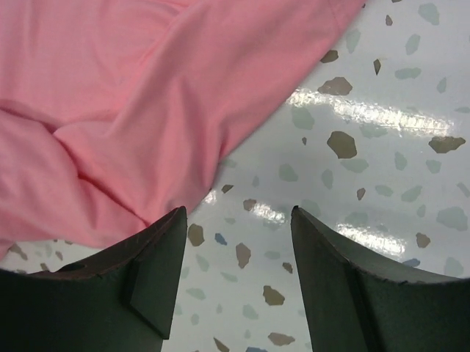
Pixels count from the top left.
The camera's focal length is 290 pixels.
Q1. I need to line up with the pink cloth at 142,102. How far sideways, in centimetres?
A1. 6.4 centimetres to the left.

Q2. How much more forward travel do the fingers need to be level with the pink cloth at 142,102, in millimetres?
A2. Something like 80 millimetres.

